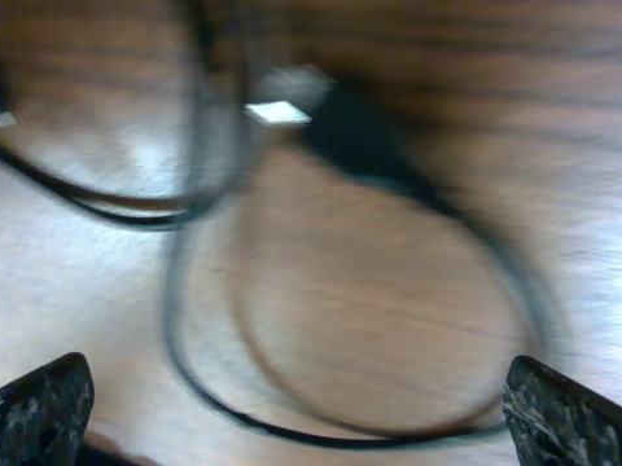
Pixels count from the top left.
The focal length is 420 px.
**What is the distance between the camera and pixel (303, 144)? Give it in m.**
~0.125 meters

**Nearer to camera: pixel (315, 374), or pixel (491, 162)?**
Pixel (491, 162)

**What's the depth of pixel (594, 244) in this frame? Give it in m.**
~0.112 meters

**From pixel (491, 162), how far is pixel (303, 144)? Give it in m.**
~0.052 meters

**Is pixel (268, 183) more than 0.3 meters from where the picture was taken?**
No

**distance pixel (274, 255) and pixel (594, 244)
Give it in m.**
~0.099 meters

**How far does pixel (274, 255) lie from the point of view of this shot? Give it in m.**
~0.156 meters

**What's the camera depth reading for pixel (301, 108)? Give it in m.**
~0.119 meters

